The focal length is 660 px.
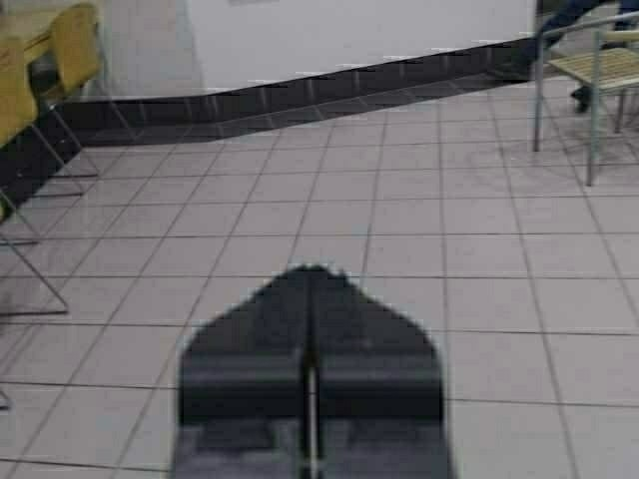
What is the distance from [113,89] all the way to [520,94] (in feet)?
6.960

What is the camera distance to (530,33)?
3.673m

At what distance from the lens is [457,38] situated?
359.1 centimetres

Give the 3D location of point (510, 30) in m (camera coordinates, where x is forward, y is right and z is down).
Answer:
(3.632, 1.055, -1.253)

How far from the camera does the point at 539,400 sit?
1706 mm

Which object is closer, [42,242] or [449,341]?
[449,341]

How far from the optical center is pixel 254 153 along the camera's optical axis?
321.3 cm

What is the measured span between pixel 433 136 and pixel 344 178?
0.545 m

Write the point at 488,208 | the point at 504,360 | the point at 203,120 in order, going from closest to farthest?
1. the point at 504,360
2. the point at 488,208
3. the point at 203,120

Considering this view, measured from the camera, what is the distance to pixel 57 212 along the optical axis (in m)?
2.927

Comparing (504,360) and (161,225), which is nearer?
(504,360)

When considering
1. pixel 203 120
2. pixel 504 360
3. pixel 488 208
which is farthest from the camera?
pixel 203 120

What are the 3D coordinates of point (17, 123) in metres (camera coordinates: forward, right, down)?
(2.615, -1.189, -0.533)

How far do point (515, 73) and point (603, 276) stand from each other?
1.842 meters

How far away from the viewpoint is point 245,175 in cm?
301.7

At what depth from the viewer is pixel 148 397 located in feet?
6.220

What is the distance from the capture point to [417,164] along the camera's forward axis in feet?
9.548

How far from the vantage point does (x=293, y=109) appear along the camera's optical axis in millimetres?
3583

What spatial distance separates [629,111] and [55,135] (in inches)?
112.18

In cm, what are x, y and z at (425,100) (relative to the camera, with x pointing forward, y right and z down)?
(352.3, 57.0, -84.2)

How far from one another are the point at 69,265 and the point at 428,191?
4.744 ft

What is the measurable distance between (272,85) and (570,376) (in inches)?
91.16

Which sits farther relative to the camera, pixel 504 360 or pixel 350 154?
pixel 350 154
